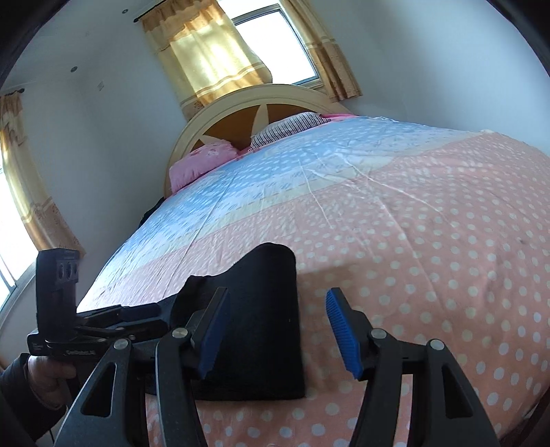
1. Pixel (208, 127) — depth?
5.4 ft
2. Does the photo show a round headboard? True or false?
true
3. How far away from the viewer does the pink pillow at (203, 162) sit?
4.6 ft
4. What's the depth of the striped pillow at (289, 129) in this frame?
4.5 ft
